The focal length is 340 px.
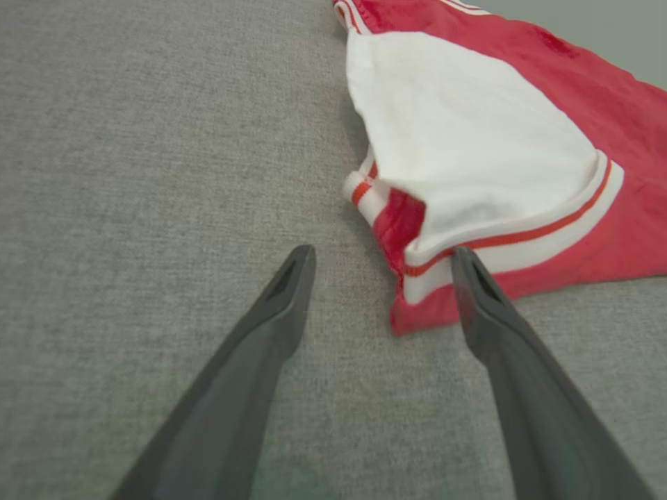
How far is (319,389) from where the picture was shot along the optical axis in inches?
3.82

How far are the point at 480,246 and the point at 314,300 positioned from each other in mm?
56

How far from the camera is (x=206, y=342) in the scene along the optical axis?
0.097 meters

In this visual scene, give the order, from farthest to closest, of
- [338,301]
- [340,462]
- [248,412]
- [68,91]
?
[68,91]
[338,301]
[340,462]
[248,412]

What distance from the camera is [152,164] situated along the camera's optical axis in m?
0.122

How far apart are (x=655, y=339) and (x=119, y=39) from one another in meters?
0.269

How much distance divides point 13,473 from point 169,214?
0.072 metres

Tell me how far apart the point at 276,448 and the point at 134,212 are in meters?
0.082

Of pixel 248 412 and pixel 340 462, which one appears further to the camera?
pixel 340 462

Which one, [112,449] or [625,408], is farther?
[625,408]

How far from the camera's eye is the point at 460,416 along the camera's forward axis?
10.1 centimetres

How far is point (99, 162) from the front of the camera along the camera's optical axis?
11.8cm

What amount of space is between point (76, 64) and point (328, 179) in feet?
0.364

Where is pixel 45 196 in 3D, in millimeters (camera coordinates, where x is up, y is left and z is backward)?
(16, 87, -108)

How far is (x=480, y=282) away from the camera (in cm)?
8.6

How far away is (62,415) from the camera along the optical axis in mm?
84

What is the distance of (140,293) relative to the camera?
0.328ft

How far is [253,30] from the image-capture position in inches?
7.13

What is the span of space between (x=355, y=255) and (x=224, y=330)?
0.048 m

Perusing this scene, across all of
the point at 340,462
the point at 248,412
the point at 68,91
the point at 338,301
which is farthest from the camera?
the point at 68,91

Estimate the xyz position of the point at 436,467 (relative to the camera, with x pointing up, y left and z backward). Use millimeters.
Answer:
(-61, -29, -94)

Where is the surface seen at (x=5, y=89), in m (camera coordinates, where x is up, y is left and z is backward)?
(0.058, 0.118, -0.125)

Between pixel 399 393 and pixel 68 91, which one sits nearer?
pixel 399 393
